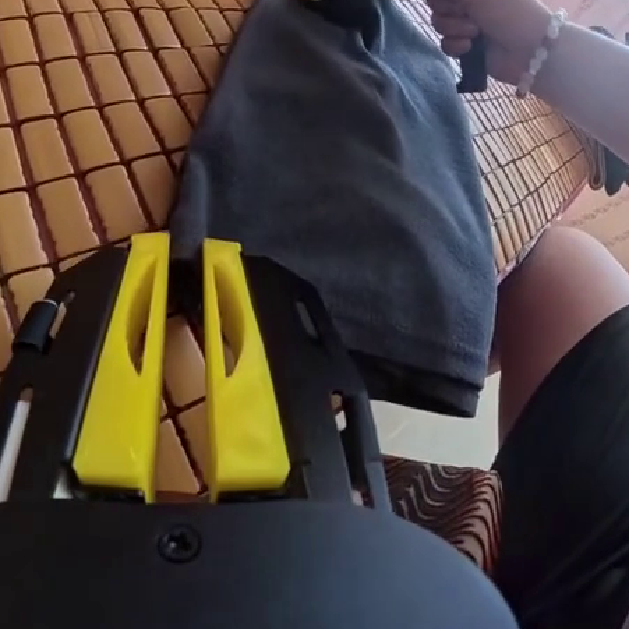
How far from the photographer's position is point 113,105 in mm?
171

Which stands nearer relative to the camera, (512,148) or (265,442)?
(265,442)

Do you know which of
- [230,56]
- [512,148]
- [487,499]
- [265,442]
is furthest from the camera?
[512,148]

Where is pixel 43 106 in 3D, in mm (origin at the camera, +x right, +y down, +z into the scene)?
(-135, -105, 148)

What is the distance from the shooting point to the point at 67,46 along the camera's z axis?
0.16 meters

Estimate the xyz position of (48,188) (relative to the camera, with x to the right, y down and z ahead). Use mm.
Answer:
(-121, -55, 145)

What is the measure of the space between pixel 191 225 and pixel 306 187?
69 mm

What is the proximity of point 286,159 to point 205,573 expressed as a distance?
0.20 meters

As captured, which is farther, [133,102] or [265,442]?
[133,102]

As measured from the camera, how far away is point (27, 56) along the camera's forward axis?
14.3 centimetres

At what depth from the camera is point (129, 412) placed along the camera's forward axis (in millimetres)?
68

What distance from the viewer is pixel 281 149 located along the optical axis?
20.8 cm

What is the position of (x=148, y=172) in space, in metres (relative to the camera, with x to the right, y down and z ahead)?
(-0.082, -0.071, 0.176)

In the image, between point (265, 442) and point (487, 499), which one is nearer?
point (265, 442)

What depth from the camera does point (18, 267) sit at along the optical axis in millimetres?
132

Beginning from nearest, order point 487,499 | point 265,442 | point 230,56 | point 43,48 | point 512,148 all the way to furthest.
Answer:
point 265,442 → point 43,48 → point 230,56 → point 487,499 → point 512,148

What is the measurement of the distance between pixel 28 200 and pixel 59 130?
0.04m

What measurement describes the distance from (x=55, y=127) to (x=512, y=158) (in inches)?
18.00

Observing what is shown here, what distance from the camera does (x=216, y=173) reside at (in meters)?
0.19

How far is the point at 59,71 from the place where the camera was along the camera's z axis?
0.507 ft

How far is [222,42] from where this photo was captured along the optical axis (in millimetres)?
226

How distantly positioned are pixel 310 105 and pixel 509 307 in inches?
12.66
